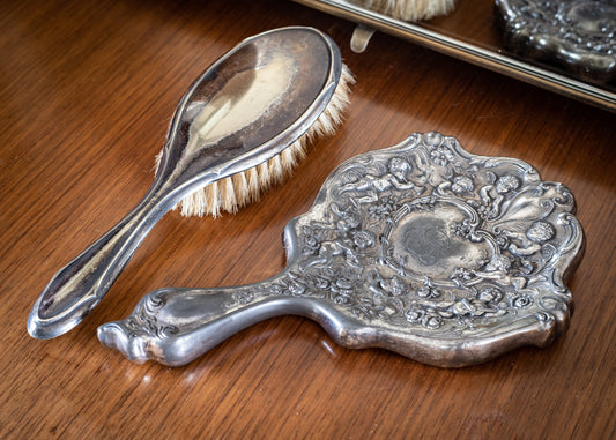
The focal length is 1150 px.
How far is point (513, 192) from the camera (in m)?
0.538
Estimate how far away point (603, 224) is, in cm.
54.9
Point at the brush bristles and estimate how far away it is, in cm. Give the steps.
Pixel: (269, 169)
Edges: (184, 215), (353, 81)
Size in pixels = sqrt((353 - 184)^2 + (215 - 81)^2) = 216 px
True size ≈ 10.5 cm
Depth = focal length * true size / size in pixels = 1150 * 10.5 / 216 = 55.9 cm
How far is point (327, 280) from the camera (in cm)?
51.0
